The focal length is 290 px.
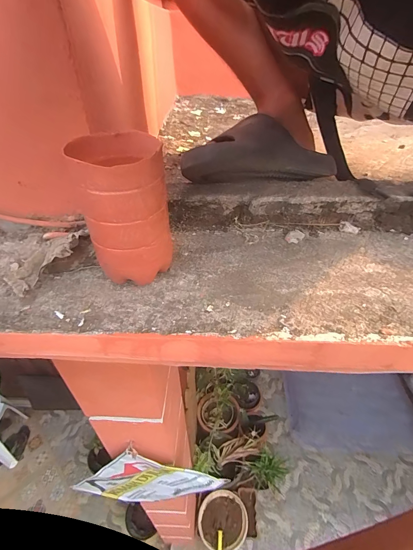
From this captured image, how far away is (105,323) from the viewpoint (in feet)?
0.957

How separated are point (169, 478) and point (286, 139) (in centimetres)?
108.5

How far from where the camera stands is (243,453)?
2117 mm

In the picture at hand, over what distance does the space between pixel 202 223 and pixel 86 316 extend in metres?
0.207

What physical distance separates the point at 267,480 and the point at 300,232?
227.8cm

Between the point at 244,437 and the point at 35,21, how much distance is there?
2.460 m

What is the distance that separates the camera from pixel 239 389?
2533 millimetres

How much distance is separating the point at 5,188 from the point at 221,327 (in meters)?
0.319

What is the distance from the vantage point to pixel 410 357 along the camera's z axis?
275 mm

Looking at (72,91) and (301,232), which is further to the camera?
(301,232)

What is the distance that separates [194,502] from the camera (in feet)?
6.708

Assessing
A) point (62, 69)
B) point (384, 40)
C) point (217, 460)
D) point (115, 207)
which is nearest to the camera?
point (384, 40)

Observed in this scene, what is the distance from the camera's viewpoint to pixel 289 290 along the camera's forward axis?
12.92 inches

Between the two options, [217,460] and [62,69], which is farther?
[217,460]

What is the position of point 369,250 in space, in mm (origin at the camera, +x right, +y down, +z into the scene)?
(216, -32, 382)

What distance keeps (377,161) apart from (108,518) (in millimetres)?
2672

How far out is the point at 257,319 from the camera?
29.8cm

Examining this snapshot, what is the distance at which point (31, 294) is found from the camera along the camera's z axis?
325mm

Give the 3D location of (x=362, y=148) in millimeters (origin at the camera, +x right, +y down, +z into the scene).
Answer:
(352, -286, 655)

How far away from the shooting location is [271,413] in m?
2.527

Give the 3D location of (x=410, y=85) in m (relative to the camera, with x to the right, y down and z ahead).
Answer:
(0.133, -0.124, 0.189)

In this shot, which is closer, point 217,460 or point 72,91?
point 72,91

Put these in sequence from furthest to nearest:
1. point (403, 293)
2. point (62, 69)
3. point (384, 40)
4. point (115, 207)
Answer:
point (403, 293)
point (62, 69)
point (115, 207)
point (384, 40)
